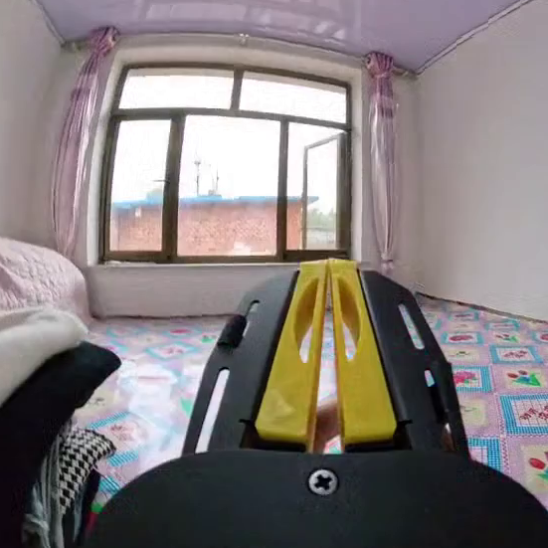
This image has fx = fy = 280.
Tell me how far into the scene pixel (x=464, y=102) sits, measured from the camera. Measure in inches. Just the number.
69.6
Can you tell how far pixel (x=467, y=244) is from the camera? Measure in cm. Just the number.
190.4
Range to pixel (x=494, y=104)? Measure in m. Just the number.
1.466
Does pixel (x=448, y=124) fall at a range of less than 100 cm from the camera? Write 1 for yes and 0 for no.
0
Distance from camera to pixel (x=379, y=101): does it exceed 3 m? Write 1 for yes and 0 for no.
0
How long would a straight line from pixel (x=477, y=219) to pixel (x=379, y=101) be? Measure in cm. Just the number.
147.6
